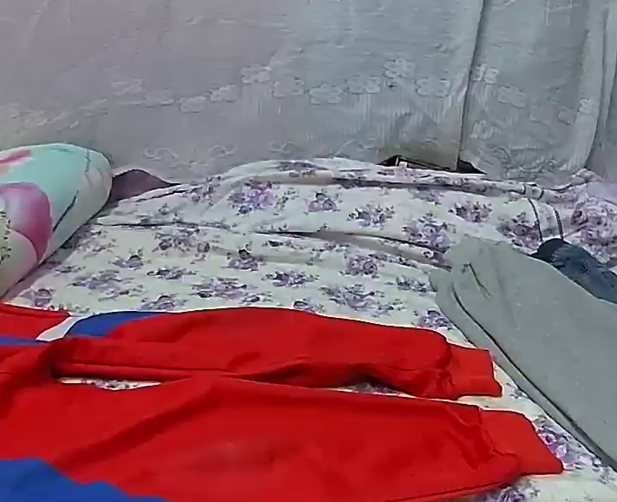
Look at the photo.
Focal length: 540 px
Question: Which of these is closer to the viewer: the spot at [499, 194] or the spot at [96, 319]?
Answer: The spot at [96, 319].

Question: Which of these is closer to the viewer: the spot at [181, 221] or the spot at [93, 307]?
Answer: The spot at [93, 307].

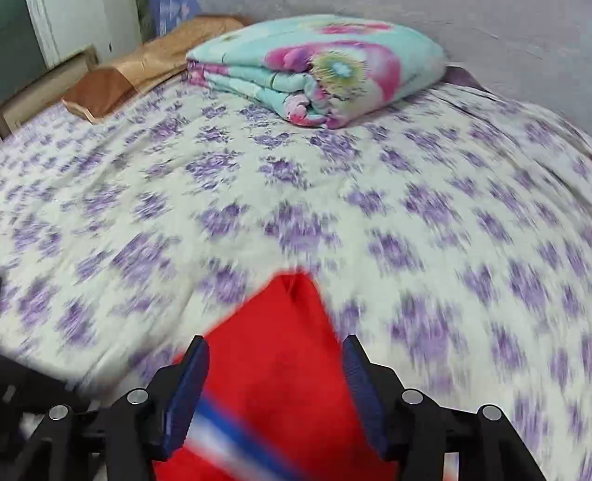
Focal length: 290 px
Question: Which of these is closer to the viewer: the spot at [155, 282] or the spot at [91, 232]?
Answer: The spot at [155, 282].

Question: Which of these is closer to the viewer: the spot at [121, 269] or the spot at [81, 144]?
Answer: The spot at [121, 269].

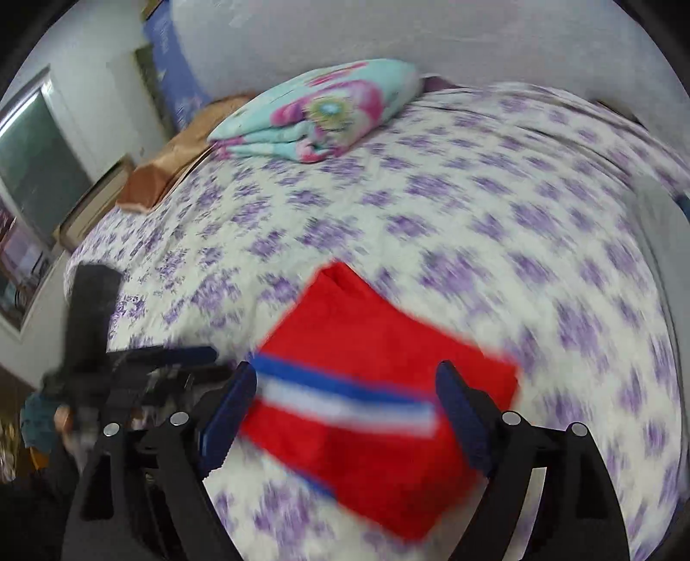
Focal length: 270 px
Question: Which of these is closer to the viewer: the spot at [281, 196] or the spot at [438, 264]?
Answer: The spot at [438, 264].

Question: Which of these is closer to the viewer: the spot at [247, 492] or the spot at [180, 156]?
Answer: The spot at [247, 492].

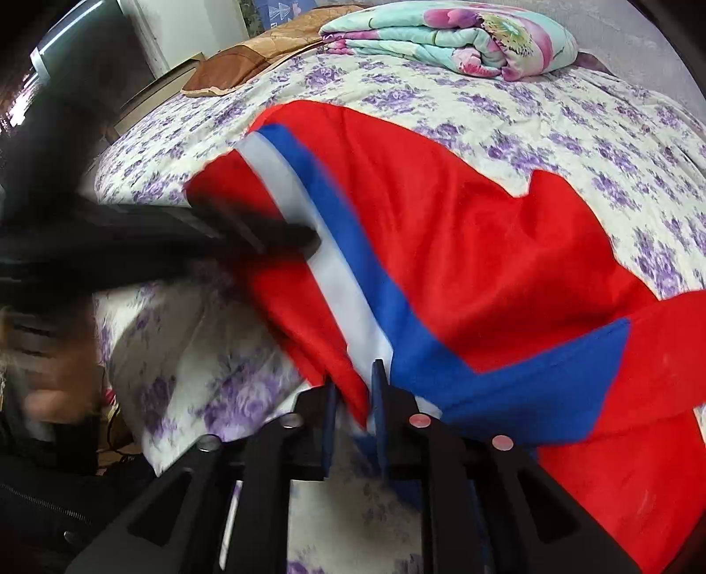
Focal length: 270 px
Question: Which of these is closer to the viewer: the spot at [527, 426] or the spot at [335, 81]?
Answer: The spot at [527, 426].

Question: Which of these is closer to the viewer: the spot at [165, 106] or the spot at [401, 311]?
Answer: The spot at [401, 311].

